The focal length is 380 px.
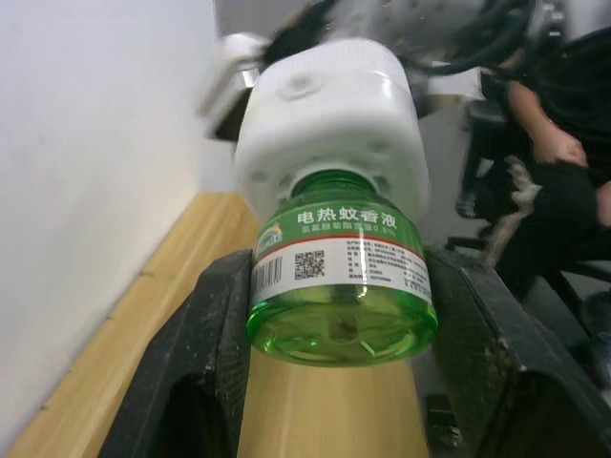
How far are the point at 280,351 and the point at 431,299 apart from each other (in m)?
0.035

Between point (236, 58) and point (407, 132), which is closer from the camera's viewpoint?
point (407, 132)

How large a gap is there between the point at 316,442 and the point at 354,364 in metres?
0.236

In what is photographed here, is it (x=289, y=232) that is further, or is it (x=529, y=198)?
(x=529, y=198)

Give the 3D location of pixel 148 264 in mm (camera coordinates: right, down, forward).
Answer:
(-205, 49, 495)

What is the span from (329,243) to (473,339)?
0.030 meters

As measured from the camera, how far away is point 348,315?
2.76 inches

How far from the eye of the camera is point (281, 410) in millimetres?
309

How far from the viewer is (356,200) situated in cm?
7.9

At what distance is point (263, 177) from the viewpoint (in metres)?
0.099

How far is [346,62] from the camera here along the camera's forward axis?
0.322 ft

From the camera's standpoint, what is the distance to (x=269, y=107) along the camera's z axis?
0.322 ft

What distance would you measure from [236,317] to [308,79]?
6.3cm

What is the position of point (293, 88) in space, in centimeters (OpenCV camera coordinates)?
(-0.3, -3.6, 9.8)

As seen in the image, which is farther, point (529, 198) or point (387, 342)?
point (529, 198)

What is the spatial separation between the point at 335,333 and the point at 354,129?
0.046 meters

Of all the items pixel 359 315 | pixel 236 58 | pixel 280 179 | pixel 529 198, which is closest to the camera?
pixel 359 315

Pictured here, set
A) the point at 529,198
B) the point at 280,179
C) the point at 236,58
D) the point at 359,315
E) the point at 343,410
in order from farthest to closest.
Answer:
the point at 529,198
the point at 343,410
the point at 236,58
the point at 280,179
the point at 359,315

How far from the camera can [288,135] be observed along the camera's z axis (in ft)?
0.298

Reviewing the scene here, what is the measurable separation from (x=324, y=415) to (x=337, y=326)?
26.5 centimetres

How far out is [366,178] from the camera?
0.096 metres

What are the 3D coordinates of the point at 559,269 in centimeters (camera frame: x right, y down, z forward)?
(64.2, 10.5, 93.9)

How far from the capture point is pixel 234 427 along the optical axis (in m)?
0.066
